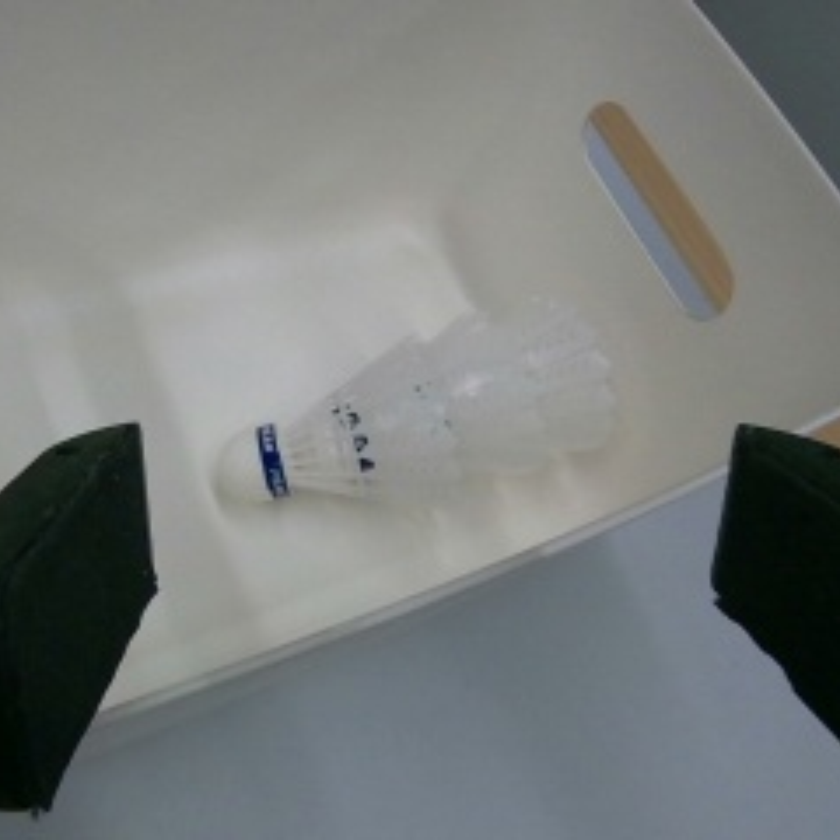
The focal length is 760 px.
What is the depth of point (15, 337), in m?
0.276
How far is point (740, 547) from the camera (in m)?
0.092
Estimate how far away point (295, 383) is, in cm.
29.8
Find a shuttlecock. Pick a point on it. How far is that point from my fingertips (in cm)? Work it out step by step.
Where the fingertips would meet: at (426, 463), depth ≈ 11.2 cm
Shuttlecock: at (421, 421), depth ≈ 30.1 cm
Ahead = object depth − fingertip depth = 30.1 − 11.2 = 18.9 cm
Right of the fingertips ≈ 1.3 cm
Down from the fingertips ≈ -0.5 cm
Total distance = √(ahead² + right² + down²) = √(18.9² + 1.3² + (-0.5)²) = 19.0 cm
